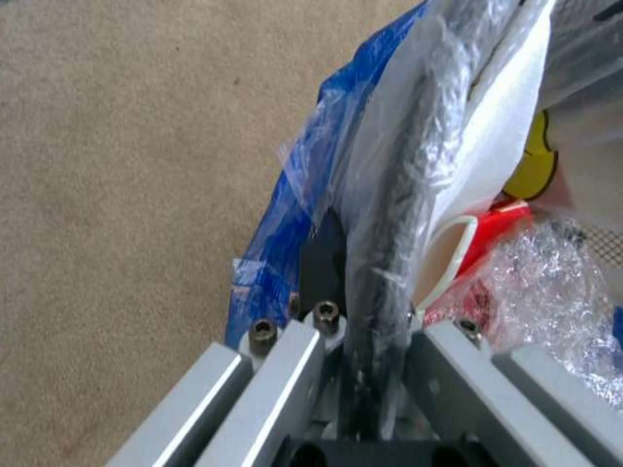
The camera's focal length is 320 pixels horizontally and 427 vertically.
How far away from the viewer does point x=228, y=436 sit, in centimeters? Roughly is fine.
Measured from the camera, point x=228, y=436 is 6 cm away.
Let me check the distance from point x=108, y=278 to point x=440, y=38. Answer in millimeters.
The direct distance between point x=108, y=278 and point x=440, y=38 works out to 349 mm.
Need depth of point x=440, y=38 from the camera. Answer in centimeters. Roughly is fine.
The depth of point x=440, y=38 is 8 cm.
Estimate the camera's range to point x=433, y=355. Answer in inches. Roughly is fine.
The estimated depth of point x=433, y=355 from the camera is 3 in.
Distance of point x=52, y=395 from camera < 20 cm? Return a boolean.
false
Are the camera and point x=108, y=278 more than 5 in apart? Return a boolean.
true
